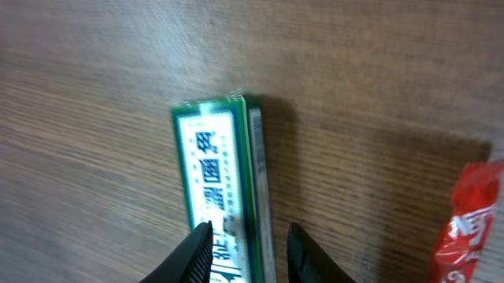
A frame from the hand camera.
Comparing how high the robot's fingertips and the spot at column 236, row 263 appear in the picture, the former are higher.
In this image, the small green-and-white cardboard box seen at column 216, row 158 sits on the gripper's left.
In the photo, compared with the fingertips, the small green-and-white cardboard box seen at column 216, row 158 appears higher.
